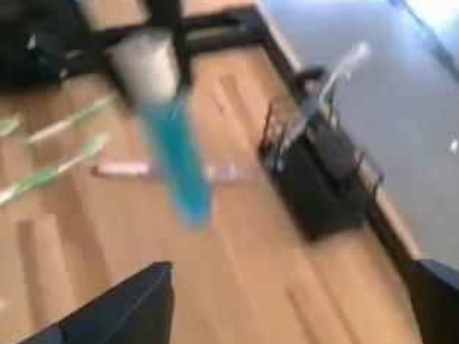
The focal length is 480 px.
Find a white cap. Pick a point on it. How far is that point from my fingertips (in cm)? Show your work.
Where the fingertips would meet: pixel (301, 276), depth ~ 10.9 cm
White cap: pixel (144, 51), depth ~ 19.6 cm
Forward = object depth - fingertip depth = 19.6 - 10.9 = 8.7 cm
Right of the fingertips ~ -5.6 cm
Down from the fingertips ~ -7.8 cm
Straight-line distance = sqrt(forward**2 + right**2 + down**2) = sqrt(8.7**2 + (-5.6)**2 + (-7.8)**2) = 13.0 cm
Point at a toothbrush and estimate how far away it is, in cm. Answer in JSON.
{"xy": [6, 125], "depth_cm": 62.3}
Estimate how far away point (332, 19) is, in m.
2.307
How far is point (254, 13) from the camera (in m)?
0.798
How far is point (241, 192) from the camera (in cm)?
61.8
